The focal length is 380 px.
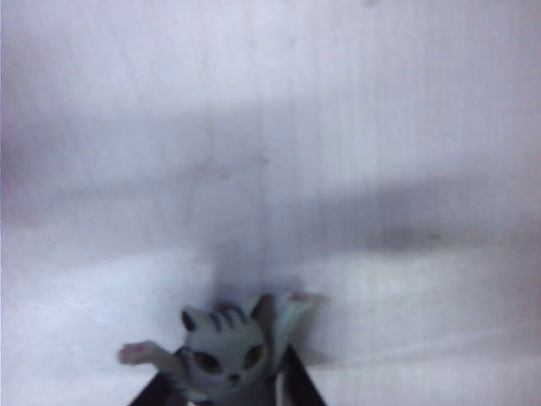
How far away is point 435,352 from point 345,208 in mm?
48

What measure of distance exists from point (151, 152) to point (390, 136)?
54 millimetres

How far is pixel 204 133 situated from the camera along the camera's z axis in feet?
0.282

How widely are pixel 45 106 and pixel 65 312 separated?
51 millimetres

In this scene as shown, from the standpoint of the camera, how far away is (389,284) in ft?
0.321

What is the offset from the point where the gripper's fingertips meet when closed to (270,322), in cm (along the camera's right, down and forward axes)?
(0.8, -0.6, 0.3)

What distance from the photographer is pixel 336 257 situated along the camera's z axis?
95mm

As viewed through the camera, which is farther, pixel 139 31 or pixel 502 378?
pixel 502 378

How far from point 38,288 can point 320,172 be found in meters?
0.075

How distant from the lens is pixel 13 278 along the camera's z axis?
0.311ft

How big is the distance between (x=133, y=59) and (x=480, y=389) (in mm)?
123

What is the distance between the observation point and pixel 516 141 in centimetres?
8.8

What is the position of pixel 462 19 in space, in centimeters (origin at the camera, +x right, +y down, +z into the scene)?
(3.9, -3.8, 8.1)

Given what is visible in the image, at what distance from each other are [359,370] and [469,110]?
7.2 cm

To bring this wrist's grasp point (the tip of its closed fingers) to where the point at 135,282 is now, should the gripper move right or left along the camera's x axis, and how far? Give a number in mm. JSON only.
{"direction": "left", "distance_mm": 26}

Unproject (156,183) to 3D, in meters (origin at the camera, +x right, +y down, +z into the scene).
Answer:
(-0.027, -0.004, 0.089)

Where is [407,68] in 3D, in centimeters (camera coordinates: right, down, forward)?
(2.8, -2.9, 8.3)

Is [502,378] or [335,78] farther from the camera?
[502,378]

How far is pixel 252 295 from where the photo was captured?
0.098m

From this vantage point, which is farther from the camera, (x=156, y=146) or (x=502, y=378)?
(x=502, y=378)

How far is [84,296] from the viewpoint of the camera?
0.317 ft

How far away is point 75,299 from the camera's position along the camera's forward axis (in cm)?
9.7

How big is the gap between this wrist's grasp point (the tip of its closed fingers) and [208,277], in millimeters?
20

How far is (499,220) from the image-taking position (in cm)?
9.4
